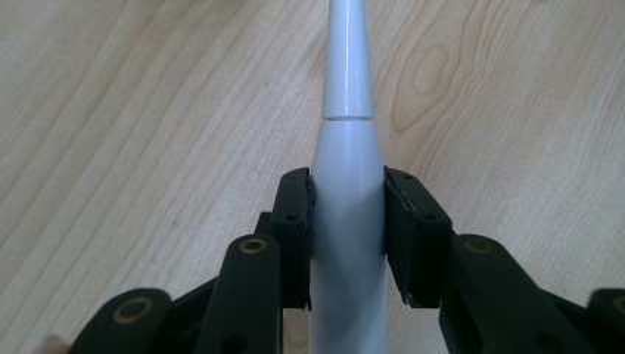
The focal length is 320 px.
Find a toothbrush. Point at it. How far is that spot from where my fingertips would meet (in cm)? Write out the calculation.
Where the fingertips would meet: pixel (340, 198), depth ≈ 11.4 cm
Toothbrush: pixel (348, 269), depth ≈ 8.6 cm
Forward = object depth − fingertip depth = 8.6 − 11.4 = -2.8 cm
Right of the fingertips ≈ 0.0 cm
Down from the fingertips ≈ 1.7 cm
Distance = √(forward² + right² + down²) = √((-2.8)² + 0.0² + 1.7²) = 3.3 cm
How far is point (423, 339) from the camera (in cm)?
13.0
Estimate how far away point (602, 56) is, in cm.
14.4
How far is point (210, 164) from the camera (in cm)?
13.4
